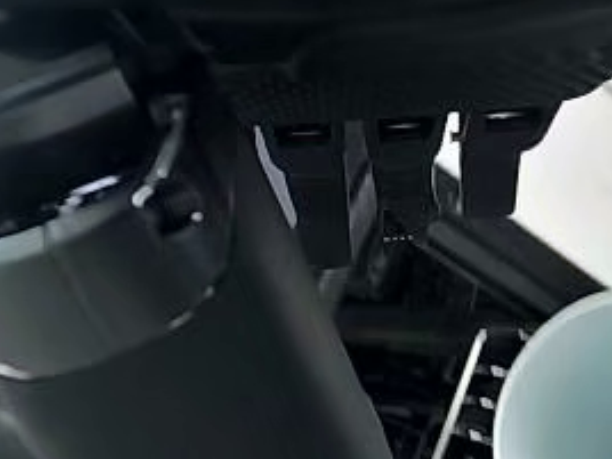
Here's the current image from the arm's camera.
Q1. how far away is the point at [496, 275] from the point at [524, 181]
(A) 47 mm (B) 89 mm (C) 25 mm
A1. A

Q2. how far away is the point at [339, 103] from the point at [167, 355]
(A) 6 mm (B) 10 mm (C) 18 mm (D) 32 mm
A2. D

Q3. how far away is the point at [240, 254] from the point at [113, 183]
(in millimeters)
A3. 13 mm

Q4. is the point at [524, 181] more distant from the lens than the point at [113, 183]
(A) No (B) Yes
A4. B

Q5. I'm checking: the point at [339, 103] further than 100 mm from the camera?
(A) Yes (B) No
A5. B

